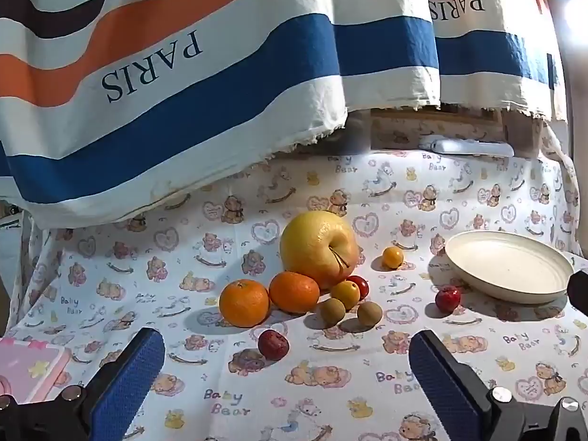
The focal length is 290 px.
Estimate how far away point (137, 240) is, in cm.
35.5
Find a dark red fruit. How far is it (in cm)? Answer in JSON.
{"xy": [355, 280], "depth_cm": 30.4}
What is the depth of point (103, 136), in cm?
26.5
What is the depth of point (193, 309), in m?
0.316
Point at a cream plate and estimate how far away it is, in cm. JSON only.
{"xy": [511, 266], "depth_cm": 30.7}
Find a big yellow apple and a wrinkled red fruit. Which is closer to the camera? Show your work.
Big yellow apple: pixel (318, 245), depth ≈ 29.9 cm
Wrinkled red fruit: pixel (271, 344), depth ≈ 22.4 cm
Compare the depths: 22.4 < 29.9
Answer: wrinkled red fruit
